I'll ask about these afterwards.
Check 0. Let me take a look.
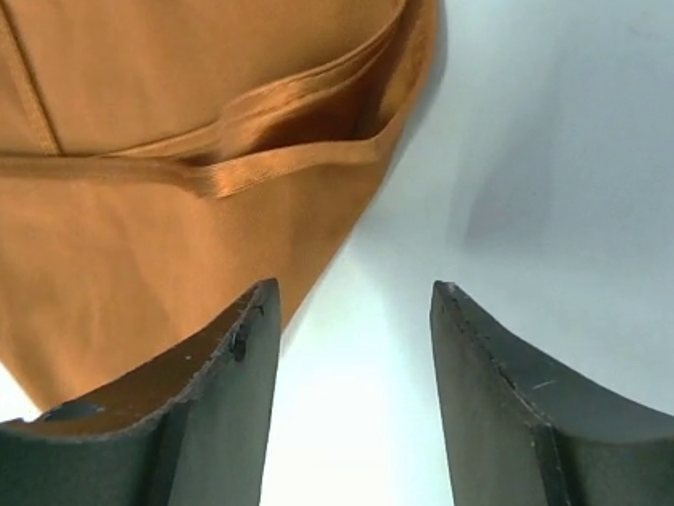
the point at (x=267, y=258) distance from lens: 196mm
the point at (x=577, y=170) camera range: 147mm
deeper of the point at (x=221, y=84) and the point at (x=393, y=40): the point at (x=221, y=84)
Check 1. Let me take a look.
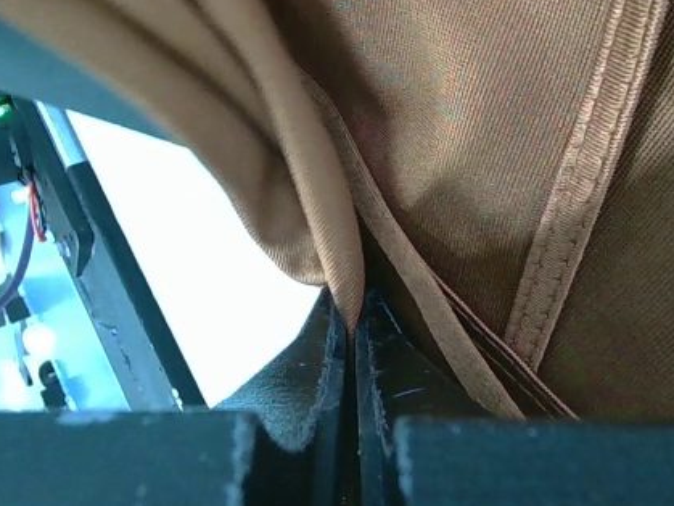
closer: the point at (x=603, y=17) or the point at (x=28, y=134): the point at (x=603, y=17)
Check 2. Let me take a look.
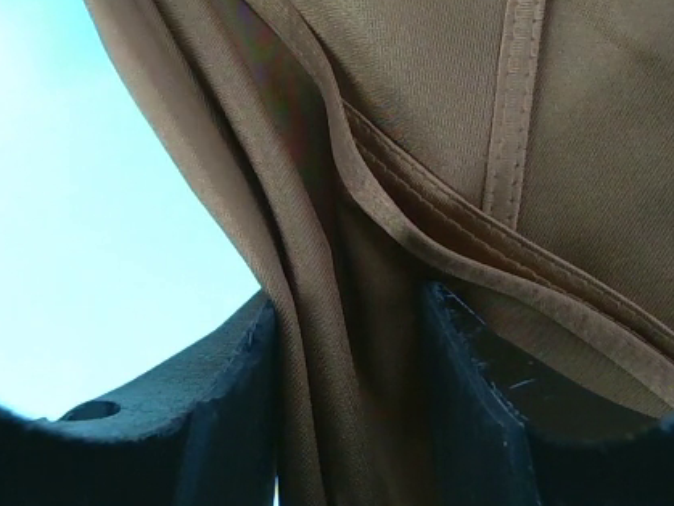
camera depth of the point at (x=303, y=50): 155mm
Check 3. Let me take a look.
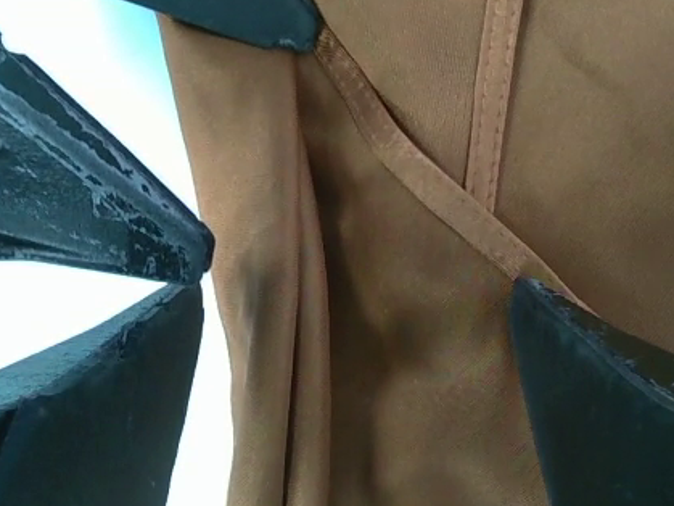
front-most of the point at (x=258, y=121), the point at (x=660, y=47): the point at (x=660, y=47)
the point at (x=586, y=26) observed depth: 146mm
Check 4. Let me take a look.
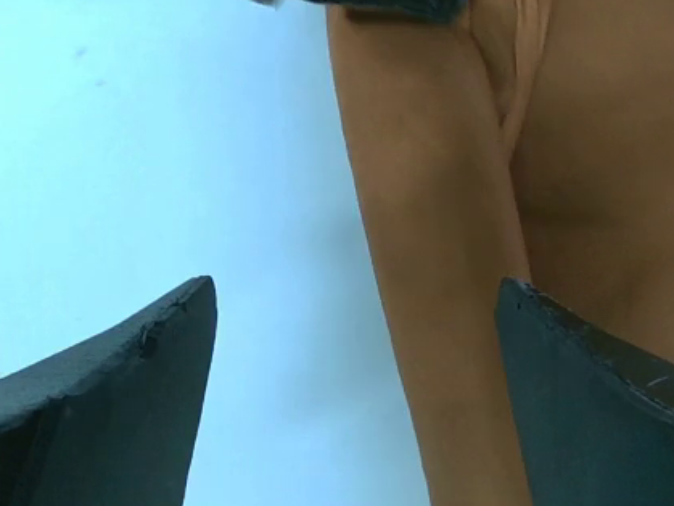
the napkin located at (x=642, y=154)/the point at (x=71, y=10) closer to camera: the napkin located at (x=642, y=154)
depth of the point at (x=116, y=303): 267mm
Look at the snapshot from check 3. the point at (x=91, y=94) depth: 212mm
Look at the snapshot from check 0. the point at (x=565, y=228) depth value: 153mm
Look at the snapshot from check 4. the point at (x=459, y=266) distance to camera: 214mm
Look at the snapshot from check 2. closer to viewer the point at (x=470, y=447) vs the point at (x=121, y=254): the point at (x=470, y=447)
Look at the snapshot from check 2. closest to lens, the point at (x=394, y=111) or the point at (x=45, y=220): the point at (x=394, y=111)
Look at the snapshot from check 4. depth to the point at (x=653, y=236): 228mm
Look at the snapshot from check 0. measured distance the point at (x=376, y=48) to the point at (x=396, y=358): 91mm
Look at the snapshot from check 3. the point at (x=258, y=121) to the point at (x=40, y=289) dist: 106mm
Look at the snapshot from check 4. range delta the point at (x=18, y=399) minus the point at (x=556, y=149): -152mm
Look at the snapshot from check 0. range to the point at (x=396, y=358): 193mm
